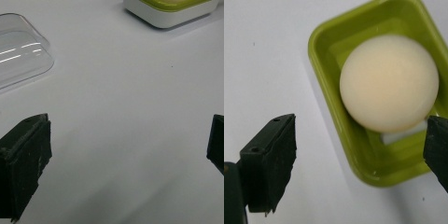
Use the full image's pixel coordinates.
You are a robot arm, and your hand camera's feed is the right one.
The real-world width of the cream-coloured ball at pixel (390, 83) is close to 0.06 metres.
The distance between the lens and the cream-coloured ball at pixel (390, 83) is 0.13 metres.
